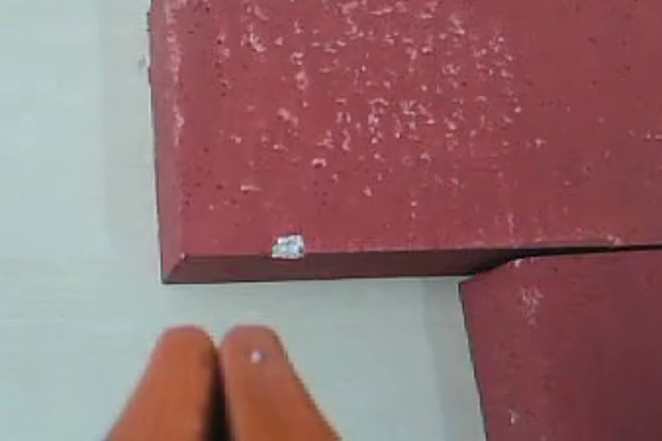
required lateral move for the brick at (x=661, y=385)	Right.
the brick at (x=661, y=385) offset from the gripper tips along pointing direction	20.2 cm.
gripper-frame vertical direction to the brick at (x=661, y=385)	Down.
